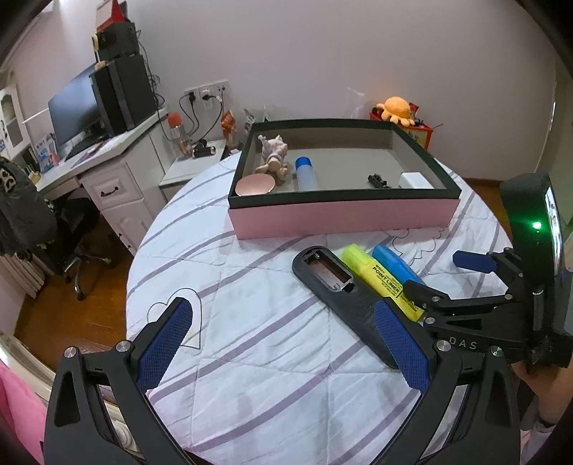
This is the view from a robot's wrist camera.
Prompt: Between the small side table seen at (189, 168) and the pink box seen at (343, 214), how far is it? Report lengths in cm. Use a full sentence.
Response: Between the pink box seen at (343, 214) and the small side table seen at (189, 168), the distance is 94.3 cm.

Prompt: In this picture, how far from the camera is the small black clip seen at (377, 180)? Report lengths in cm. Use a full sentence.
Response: The small black clip seen at (377, 180) has a depth from the camera of 28.5 cm.

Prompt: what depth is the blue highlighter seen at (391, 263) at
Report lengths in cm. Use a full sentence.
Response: The blue highlighter seen at (391, 263) is at a depth of 19.5 cm.

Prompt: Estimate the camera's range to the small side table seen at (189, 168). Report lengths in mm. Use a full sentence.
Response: The distance between the lens and the small side table seen at (189, 168) is 965 mm.

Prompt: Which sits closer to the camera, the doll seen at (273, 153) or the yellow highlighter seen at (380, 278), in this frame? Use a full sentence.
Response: Of the yellow highlighter seen at (380, 278) and the doll seen at (273, 153), the one nearer the lens is the yellow highlighter.

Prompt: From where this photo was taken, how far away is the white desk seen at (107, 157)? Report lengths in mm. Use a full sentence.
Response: The camera sees the white desk seen at (107, 157) at a depth of 608 mm.

